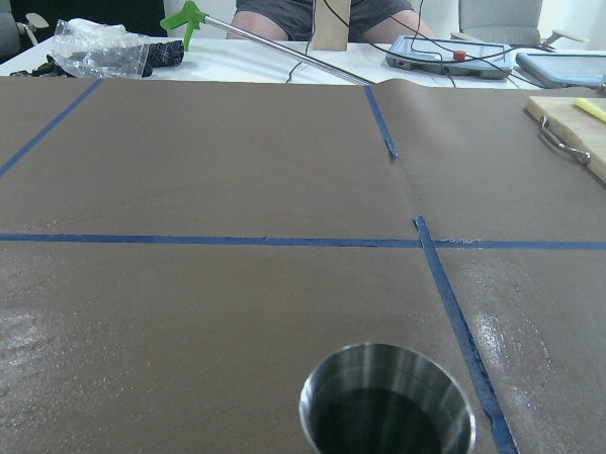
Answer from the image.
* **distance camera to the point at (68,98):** 64.2 cm.
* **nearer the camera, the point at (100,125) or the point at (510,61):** The point at (100,125).
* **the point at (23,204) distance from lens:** 42.2 cm.
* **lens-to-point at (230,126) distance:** 57.8 cm.
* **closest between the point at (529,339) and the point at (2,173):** The point at (529,339).
